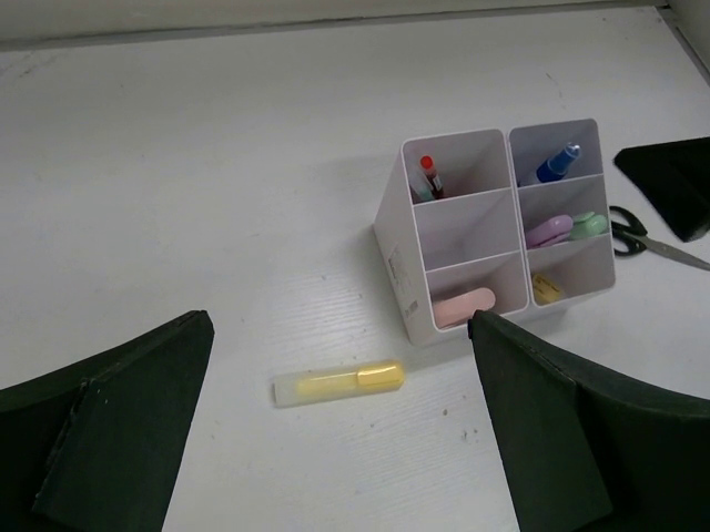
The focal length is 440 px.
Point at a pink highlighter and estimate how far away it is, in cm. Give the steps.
Pixel: (553, 232)
Endpoints: (526, 242), (573, 222)
Size in pixels = sqrt((573 - 526)**2 + (242 - 222)**2) = 51 px
True size ~ 4.1 cm
Depth = focal length * true size / size in pixels = 440 * 4.1 / 51 = 35.4 cm
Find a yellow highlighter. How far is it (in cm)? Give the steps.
Pixel: (338, 382)
Endpoints: (274, 392), (403, 375)
Size in pixels = sqrt((403 - 274)**2 + (392 - 375)**2) = 130 px
True size ~ 11.7 cm
Depth = focal length * true size / size in pixels = 440 * 11.7 / 130 = 39.6 cm
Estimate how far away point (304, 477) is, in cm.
36.6
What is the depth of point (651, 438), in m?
0.060
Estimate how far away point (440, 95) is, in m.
0.547
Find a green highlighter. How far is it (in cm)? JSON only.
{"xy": [590, 224], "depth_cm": 37.2}
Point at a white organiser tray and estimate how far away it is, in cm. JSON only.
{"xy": [449, 246], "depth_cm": 45.8}
